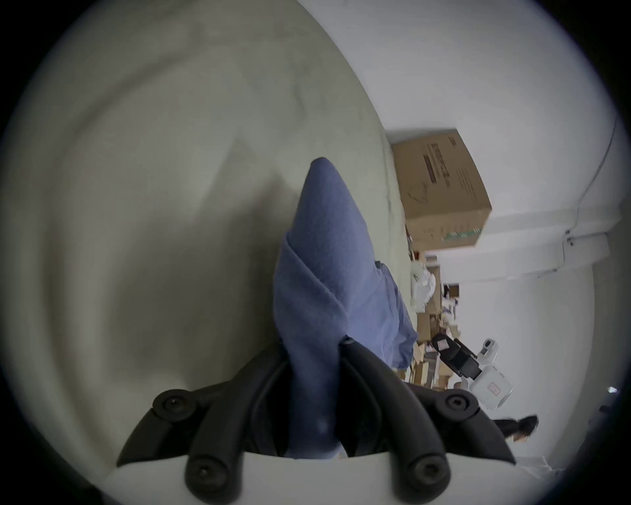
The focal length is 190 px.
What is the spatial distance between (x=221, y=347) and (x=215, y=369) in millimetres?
14

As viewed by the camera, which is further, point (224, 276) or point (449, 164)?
point (449, 164)

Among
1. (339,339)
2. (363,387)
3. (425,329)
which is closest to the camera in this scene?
(363,387)

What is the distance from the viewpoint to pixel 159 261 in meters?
0.065

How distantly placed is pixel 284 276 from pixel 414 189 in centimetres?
105.3

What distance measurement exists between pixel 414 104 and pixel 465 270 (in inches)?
109.13

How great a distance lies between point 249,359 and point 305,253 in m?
0.075

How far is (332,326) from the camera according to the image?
79 mm

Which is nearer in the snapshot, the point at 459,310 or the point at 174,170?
the point at 174,170

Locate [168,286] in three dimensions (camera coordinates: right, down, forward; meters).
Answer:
(-0.067, 0.015, 0.067)

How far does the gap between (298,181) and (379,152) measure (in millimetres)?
533

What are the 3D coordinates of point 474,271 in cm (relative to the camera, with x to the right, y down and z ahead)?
(259.8, 29.5, 234.5)

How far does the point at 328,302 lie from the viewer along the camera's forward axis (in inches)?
3.20

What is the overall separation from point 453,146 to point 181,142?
1307mm

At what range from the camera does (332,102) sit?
0.262 metres

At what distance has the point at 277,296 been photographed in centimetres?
8.7

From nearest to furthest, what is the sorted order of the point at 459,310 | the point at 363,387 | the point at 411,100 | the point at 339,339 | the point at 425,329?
1. the point at 363,387
2. the point at 339,339
3. the point at 411,100
4. the point at 425,329
5. the point at 459,310

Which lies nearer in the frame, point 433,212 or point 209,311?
point 209,311

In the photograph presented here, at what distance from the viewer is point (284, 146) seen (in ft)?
0.477

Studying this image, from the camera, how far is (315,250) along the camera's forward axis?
88 millimetres

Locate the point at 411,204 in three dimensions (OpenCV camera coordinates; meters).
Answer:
(0.507, -0.258, 0.891)

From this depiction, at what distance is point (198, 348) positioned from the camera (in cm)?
7.4

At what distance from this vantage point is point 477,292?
233.7cm
